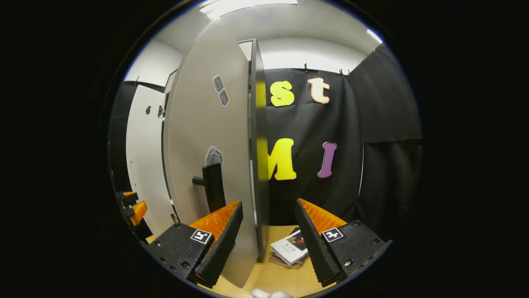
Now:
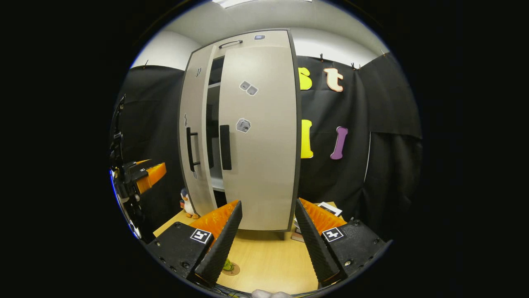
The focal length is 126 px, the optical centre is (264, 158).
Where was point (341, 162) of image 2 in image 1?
[331, 180]
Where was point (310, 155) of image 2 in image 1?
[293, 176]
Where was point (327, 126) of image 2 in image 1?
[311, 143]
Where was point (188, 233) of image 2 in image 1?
on the gripper
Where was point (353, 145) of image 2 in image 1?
[344, 160]
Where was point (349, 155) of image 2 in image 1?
[340, 171]
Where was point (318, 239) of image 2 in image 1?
on the gripper
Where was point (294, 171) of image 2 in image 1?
[256, 203]
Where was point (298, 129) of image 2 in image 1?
[255, 156]
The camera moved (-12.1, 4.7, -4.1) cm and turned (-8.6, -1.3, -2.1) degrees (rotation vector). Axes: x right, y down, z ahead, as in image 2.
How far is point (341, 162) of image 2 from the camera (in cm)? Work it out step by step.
Match in image 1: (331, 180)
Lens distortion: too large to triangulate
Estimated depth ≈ 90.8 cm
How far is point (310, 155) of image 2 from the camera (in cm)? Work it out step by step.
Match in image 1: (293, 176)
Lens distortion: small
With the camera's turn undone = (293, 176) rotated by (8.6, 1.3, 2.1) degrees = (295, 158)
Disparity in x = 295 − 310 = -15 px
Pixels from centre = 295 − 264 = 31 px
Depth = (focal length × move right − pixels from centre × move ahead) / disparity = (126 × (-12.1) − 31 × (-4.1)) / (-15) = (-1524.6 − (-127.1)) / (-15) = -1397.5 / (-15) = 93.2 cm
